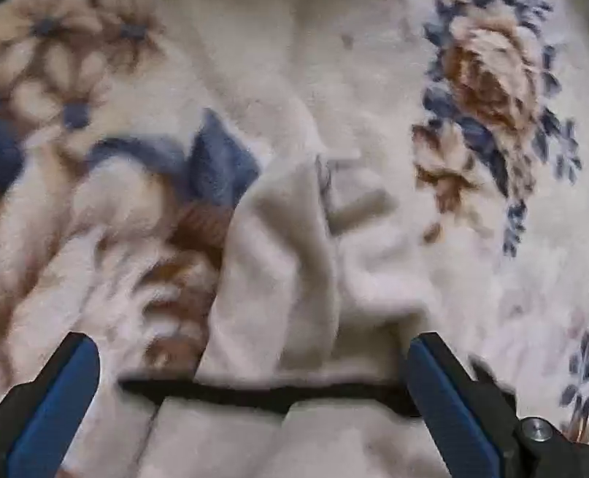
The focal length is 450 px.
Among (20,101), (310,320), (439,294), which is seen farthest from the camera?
(439,294)

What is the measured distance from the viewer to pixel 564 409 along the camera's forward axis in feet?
1.057

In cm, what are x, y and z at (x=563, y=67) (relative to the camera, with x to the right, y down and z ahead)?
(23.0, -13.8, 30.6)

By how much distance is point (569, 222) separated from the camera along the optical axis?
308 millimetres

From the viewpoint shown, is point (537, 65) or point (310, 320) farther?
point (537, 65)

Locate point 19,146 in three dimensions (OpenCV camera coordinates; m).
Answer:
(-0.112, -0.037, 0.155)

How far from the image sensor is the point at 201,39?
0.190 metres

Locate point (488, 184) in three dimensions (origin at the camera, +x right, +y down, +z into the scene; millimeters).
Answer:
(126, -33, 267)

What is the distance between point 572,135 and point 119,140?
1.106 ft

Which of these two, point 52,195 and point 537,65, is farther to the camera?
point 537,65

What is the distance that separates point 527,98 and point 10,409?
34.1 cm

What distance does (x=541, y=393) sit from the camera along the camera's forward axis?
302 mm

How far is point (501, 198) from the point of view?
27.2 centimetres

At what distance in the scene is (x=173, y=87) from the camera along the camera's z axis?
0.186 metres

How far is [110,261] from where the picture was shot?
0.177 metres

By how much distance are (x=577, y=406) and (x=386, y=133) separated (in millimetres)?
320

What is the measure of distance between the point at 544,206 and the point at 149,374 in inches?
11.20

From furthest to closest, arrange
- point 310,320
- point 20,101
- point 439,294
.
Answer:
point 439,294 → point 310,320 → point 20,101

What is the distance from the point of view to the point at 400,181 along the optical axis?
0.787 feet

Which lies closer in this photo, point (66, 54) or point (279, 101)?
point (66, 54)

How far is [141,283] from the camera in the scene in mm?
183

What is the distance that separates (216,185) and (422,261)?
0.123m

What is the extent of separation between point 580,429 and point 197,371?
1.258 ft
